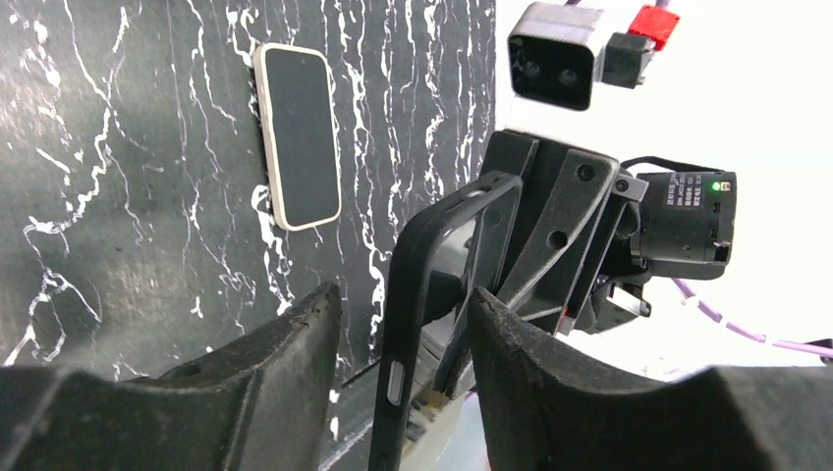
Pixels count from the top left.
Query: L/R offset to the phone at [290, 68] from the tips? In cm, please. Answer in JSON. Count right as positive.
Result: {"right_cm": -9.5}
Query: In the approach direction, what's the distance between the fingertips and the phone at [290, 68]? In cm, please. Answer in JSON.
Result: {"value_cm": 24.7}
